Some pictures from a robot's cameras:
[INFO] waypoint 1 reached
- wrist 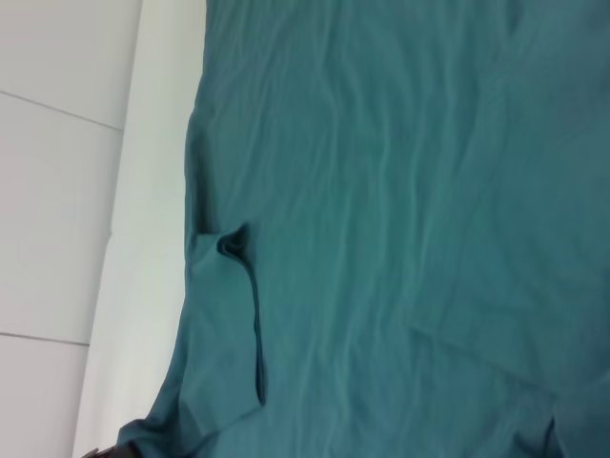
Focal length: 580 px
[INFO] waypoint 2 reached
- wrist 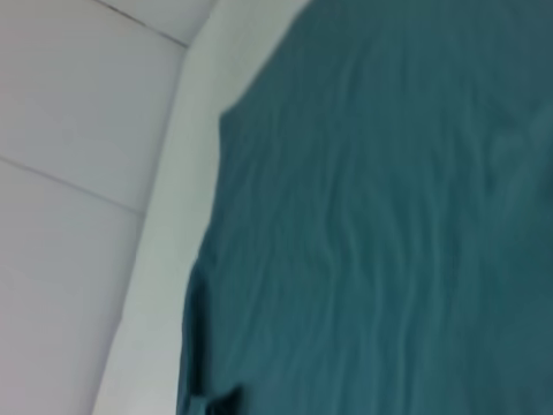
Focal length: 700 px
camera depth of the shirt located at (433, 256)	0.38 m
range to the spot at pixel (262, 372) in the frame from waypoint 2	0.53 m
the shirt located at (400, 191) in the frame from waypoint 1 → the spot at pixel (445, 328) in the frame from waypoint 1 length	0.09 m
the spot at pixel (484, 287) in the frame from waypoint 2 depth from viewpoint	0.34 m
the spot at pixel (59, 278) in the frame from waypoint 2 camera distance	1.09 m
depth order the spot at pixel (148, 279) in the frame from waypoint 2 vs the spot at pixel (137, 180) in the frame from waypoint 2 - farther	the spot at pixel (137, 180) in the frame from waypoint 2
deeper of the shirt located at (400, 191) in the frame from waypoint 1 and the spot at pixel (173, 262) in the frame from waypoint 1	the spot at pixel (173, 262) in the frame from waypoint 1
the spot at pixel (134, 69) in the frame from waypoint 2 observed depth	1.33 m
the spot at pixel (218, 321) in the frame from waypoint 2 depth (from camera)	0.66 m
